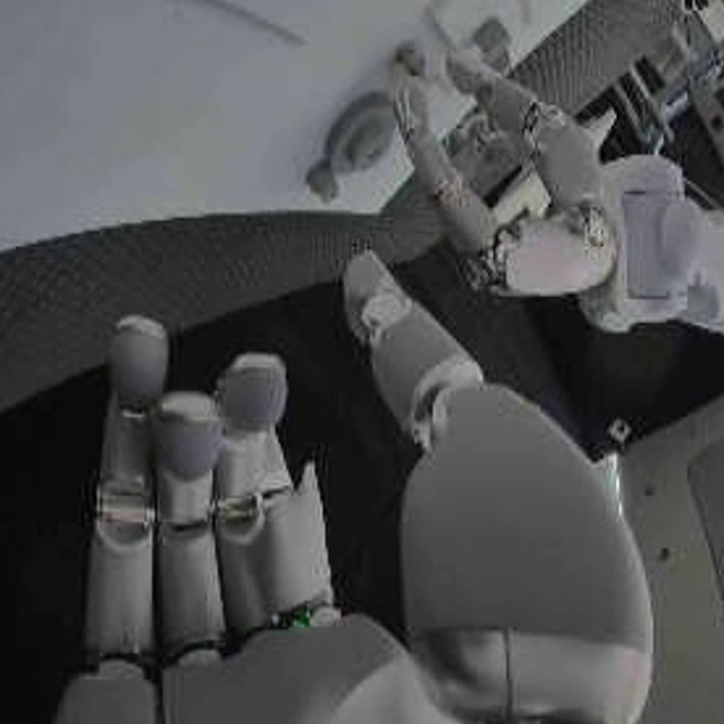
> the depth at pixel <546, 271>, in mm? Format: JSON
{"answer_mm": 182}
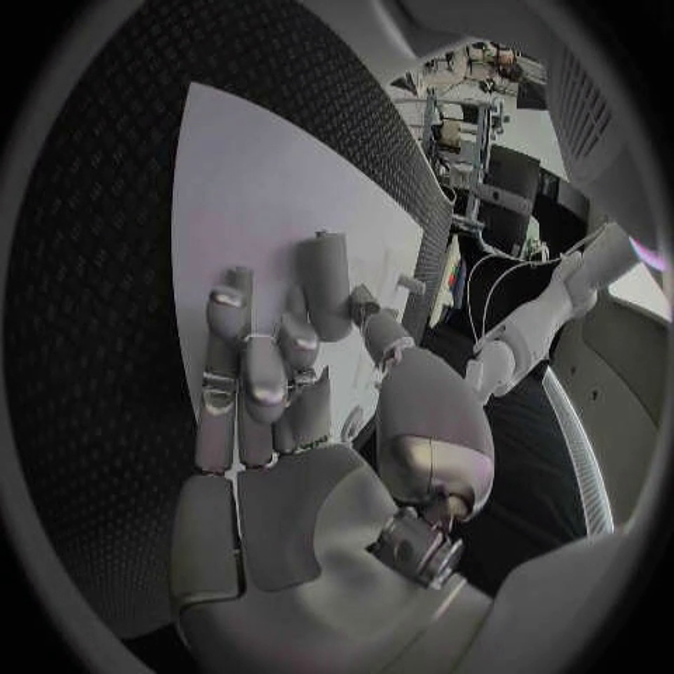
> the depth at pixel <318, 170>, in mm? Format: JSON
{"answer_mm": 119}
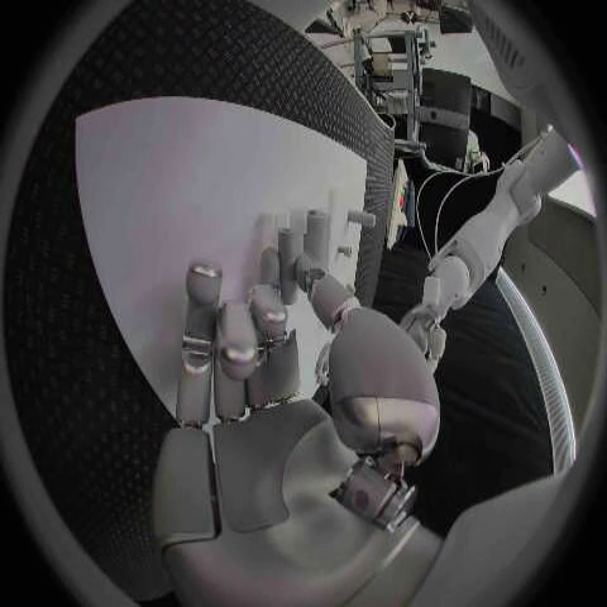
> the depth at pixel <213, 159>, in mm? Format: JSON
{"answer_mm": 84}
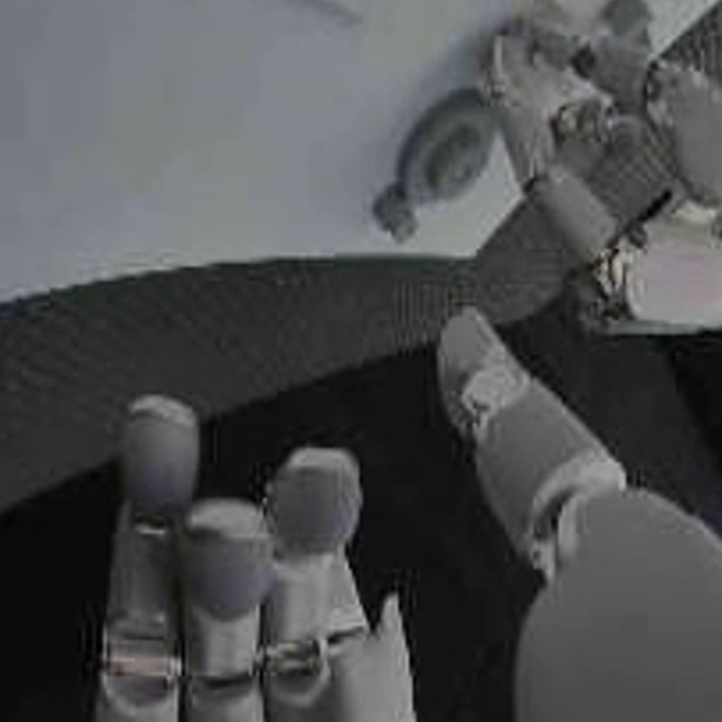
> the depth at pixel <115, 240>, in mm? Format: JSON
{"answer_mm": 175}
